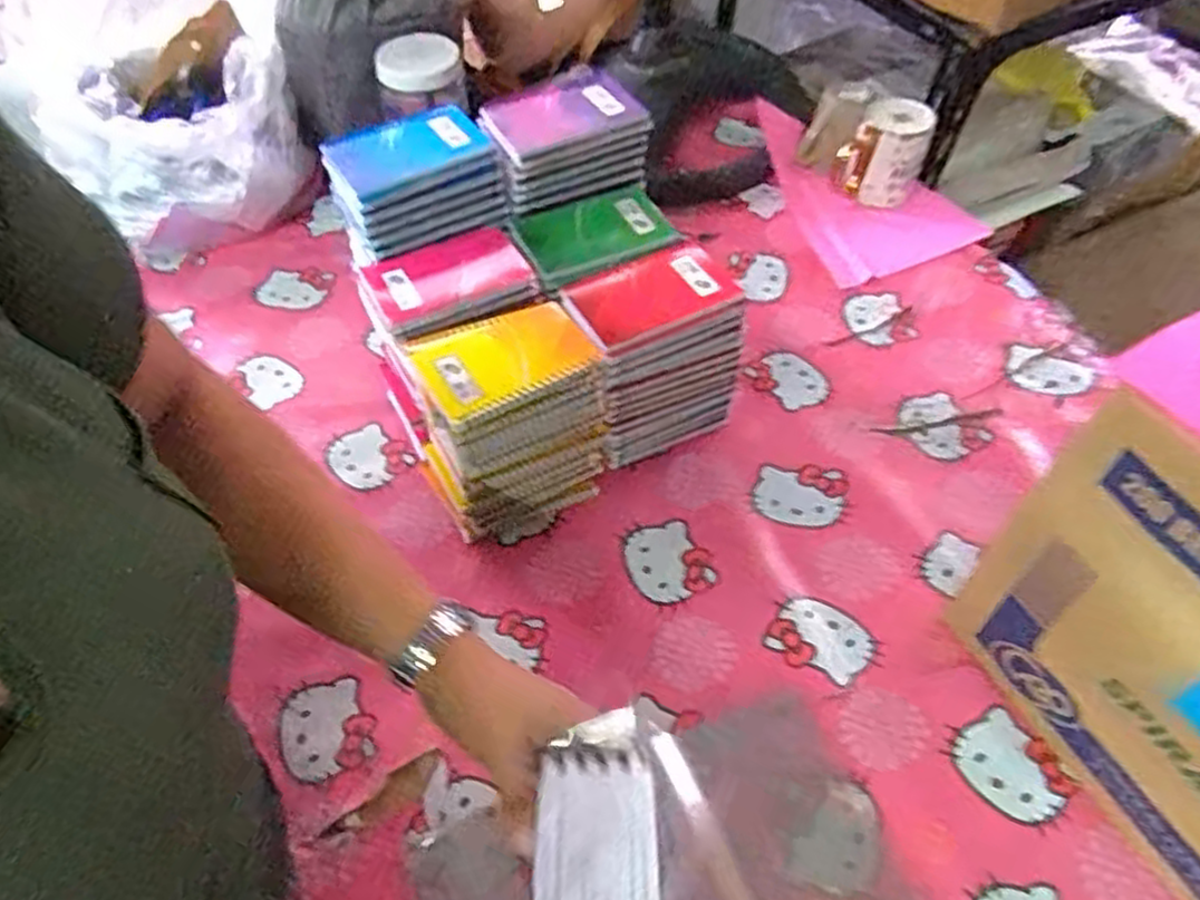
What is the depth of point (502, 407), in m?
0.651
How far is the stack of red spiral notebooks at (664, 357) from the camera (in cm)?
74.7
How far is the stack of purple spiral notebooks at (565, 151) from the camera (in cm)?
77.6
